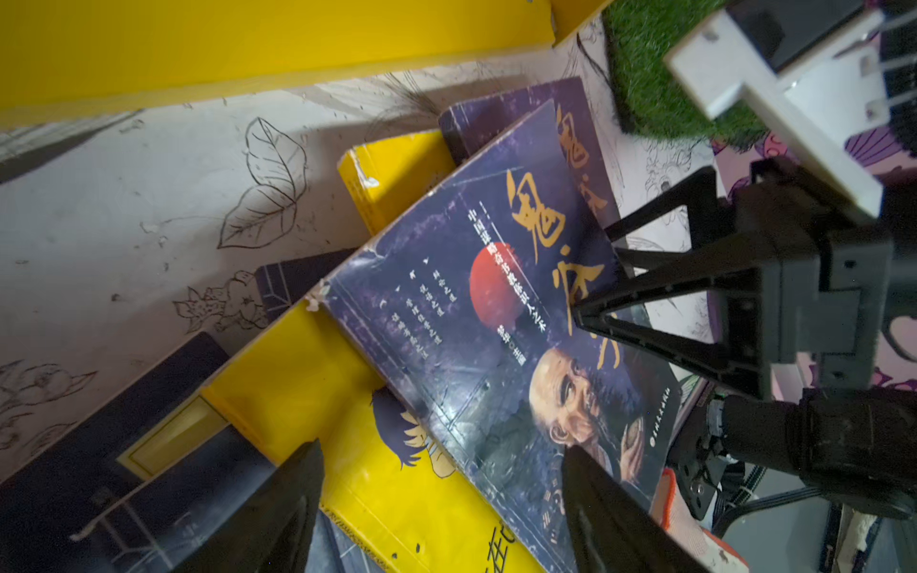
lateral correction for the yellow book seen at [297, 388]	Left.
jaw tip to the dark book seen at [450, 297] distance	6.1 centimetres.
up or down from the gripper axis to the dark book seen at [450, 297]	Up.
